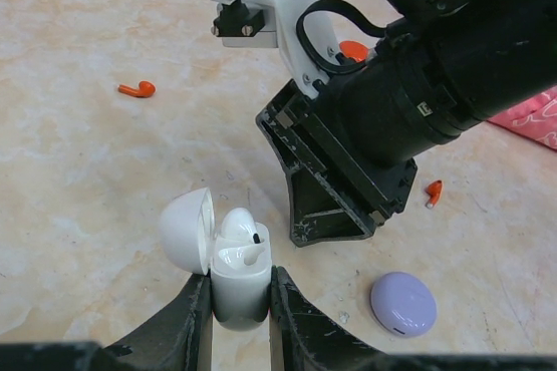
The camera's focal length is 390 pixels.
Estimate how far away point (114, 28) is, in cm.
41.3
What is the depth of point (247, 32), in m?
0.210
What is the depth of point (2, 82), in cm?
32.3
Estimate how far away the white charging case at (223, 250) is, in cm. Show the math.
Actual size ≈ 4.7 cm
Edges: (180, 196), (267, 306)
Apparent size = sqrt((267 - 180)^2 + (306 - 196)^2) = 140 px
Depth = focal length * actual size / apparent size = 390 * 4.7 / 140 = 13.1 cm
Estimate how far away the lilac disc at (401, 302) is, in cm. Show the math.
Actual size ≈ 4.8 cm
Edges: (378, 279), (428, 329)
Apparent size = sqrt((428 - 378)^2 + (329 - 279)^2) = 71 px
Depth = focal length * actual size / apparent size = 390 * 4.8 / 71 = 26.4 cm
